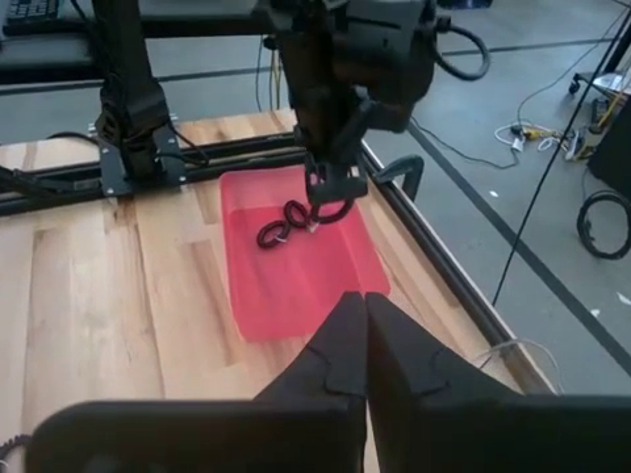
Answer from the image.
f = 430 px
I'd like the distance from the camera to point (586,363). Report lengths in m. Answer in a sentence. -> The camera sees point (586,363) at a depth of 1.48 m.
Estimate how far from the lens point (299,37) is. Report lengths in m. Answer in a sentence. -> Measured from the camera, point (299,37) is 0.33 m away.
What depth would a depth sensor at the camera report for point (625,121) in m? Answer in a sentence. -> Point (625,121) has a depth from the camera of 2.04 m.
camera to point (351,305) distance pls
Report lengths in m. Answer in a sentence. -> From the viewpoint of this photo, point (351,305) is 0.10 m away.
ok so point (498,250) and point (373,212), which one is further away from the camera in this shot
Answer in a sentence. -> Checking point (498,250) against point (373,212), the farther from the camera turns out to be point (498,250).
What is the distance between the camera and point (74,109) in m? Answer in a sentence. -> Looking through the camera, point (74,109) is about 2.29 m away.
Any idea how far point (373,212) is from point (299,37) in m? Answer in a sentence. -> The 3D distance between point (373,212) and point (299,37) comes to 0.40 m.
